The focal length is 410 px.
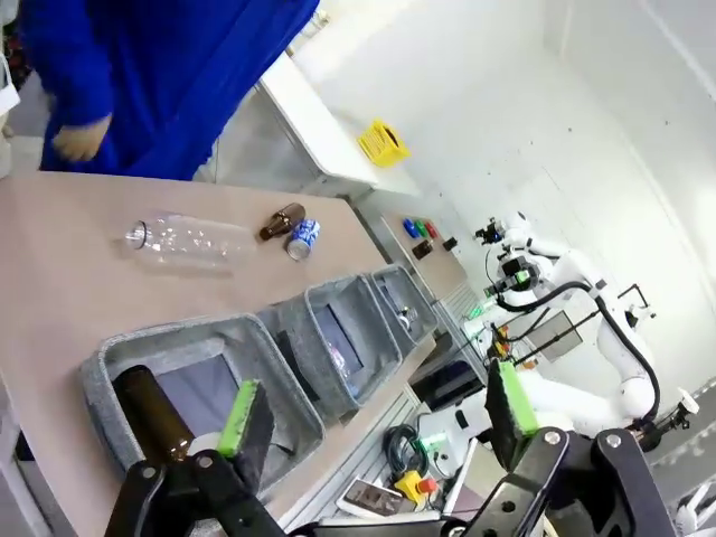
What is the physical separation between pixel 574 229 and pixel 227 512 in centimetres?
335.8

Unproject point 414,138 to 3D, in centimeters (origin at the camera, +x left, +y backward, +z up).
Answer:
(-47.0, -325.7, 114.3)

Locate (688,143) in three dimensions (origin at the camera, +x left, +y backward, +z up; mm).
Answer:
(-2321, -2061, 918)

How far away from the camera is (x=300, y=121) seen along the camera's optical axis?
152.8 cm

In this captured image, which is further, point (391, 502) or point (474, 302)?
point (474, 302)

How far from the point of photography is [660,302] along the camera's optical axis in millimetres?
2705

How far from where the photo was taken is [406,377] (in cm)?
102.4

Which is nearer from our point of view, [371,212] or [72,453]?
[72,453]

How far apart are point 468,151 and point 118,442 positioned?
3.226 meters

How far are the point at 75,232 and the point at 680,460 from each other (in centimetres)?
371.3

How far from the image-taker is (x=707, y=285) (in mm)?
2505

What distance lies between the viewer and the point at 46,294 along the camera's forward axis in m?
0.392

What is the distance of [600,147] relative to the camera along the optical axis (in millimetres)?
2730

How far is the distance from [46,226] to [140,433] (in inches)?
12.00

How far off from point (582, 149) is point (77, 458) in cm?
343.9

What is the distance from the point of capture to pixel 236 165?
2.314 meters

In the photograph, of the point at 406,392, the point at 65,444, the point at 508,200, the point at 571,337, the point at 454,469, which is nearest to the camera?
the point at 65,444

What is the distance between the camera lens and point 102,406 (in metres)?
0.341

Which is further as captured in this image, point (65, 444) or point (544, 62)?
point (544, 62)

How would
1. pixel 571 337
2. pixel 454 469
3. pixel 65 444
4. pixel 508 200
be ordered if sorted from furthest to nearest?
pixel 508 200 > pixel 571 337 > pixel 454 469 > pixel 65 444

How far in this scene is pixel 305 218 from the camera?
42.69 inches

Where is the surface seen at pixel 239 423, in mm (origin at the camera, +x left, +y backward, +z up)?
(35, -111, -44)

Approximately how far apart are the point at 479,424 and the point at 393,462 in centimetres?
27.5
